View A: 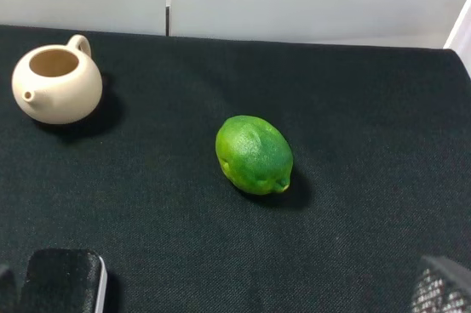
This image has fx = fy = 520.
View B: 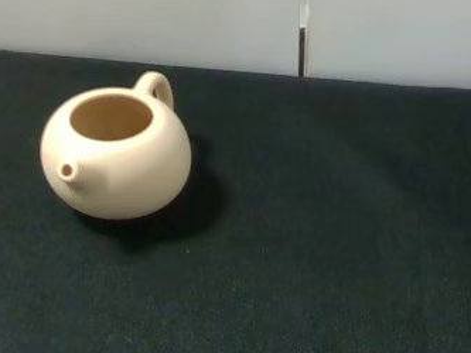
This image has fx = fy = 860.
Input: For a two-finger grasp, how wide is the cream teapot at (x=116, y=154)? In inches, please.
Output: About 3.3 inches
